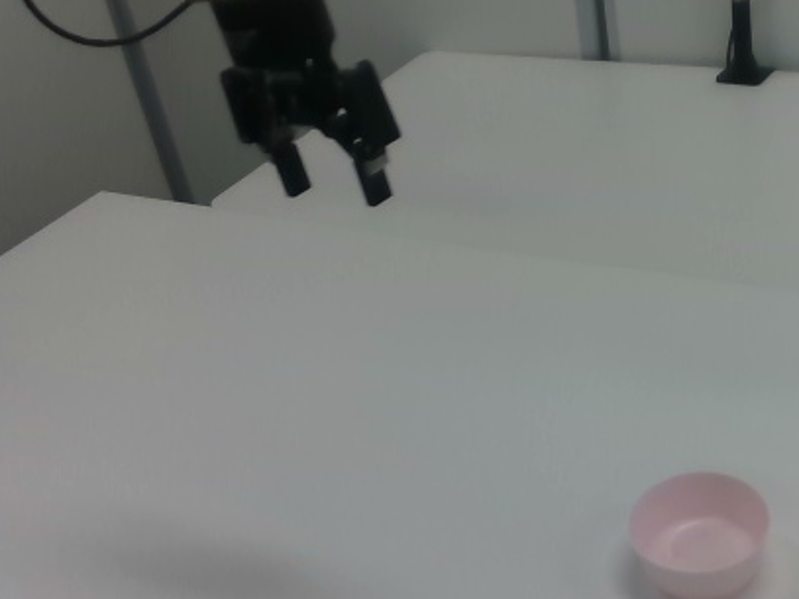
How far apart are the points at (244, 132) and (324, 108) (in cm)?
10.1
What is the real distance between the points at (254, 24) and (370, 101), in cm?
9.1
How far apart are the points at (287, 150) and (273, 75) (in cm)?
7.6
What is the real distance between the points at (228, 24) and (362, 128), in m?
0.112
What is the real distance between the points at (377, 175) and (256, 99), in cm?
12.8
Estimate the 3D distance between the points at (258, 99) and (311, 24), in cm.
11.3
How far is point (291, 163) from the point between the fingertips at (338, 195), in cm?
5.0
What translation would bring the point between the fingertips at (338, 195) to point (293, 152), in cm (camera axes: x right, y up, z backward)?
-3.8, 3.5, -1.5
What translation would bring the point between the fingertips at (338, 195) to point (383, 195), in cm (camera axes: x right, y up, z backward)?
4.0, -0.4, 3.7
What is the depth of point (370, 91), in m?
0.826
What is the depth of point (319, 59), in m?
0.827
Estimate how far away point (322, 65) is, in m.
0.830
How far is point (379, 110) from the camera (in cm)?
83.4
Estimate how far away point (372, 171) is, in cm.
85.4
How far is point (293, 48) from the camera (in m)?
0.814
